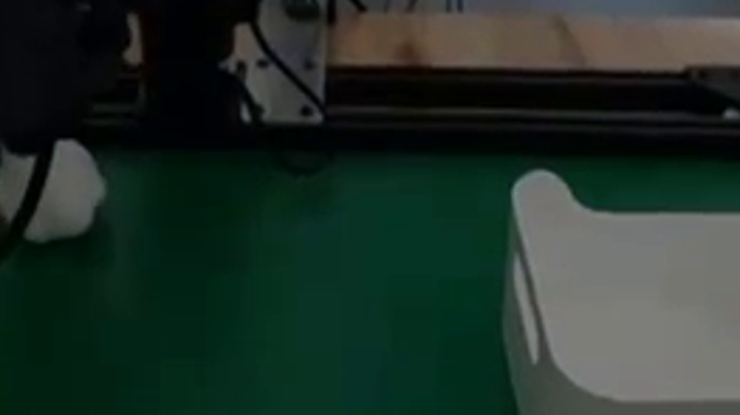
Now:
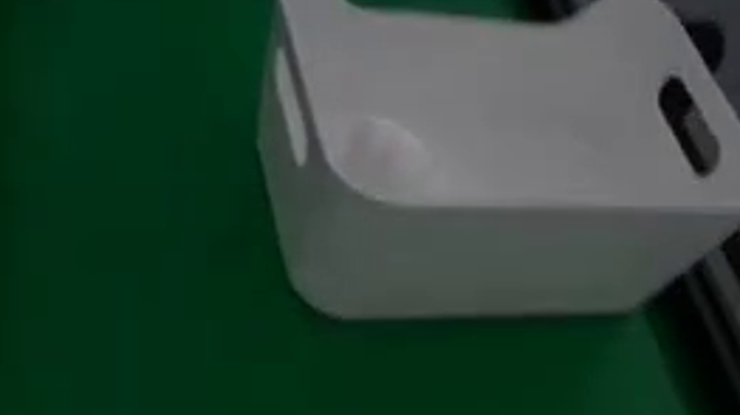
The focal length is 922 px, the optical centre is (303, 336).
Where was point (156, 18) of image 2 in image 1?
[413, 228]
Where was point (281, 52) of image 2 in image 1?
[517, 260]
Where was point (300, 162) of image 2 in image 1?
[534, 361]
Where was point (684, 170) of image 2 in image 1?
out of view
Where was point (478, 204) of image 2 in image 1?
[708, 400]
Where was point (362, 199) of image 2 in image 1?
[587, 396]
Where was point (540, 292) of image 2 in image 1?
out of view
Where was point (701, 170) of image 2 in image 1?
out of view
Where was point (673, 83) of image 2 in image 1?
out of view
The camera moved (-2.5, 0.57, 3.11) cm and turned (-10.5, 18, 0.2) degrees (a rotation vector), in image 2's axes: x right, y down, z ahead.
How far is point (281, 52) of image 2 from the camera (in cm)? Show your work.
In image 1: (517, 260)
Lens distortion: small
With the camera's turn undone = (517, 260) rotated by (10.5, -18, -0.2) degrees = (224, 87)
Parallax in x = 224 - 281 = -57 px
Pixels from centre = 224 - 303 = -79 px
Depth = (focal length * move right - pixels from centre * move ahead) / parallax = (922 * (-2.5) - (-79) * 3.11) / (-57) = (-2305 - (-245.69)) / (-57) = -2059.31 / (-57) = 36.1 cm
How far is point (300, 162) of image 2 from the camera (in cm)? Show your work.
In image 1: (534, 361)
Lens distortion: small
With the camera's turn undone = (534, 361) rotated by (10.5, -18, -0.2) degrees = (240, 191)
Parallax in x = 240 - 300 = -60 px
Pixels from centre = 240 - 303 = -63 px
Depth = (focal length * move right - pixels from centre * move ahead) / parallax = (922 * (-2.5) - (-63) * 3.11) / (-60) = (-2305 - (-195.93)) / (-60) = -2109.07 / (-60) = 35.2 cm
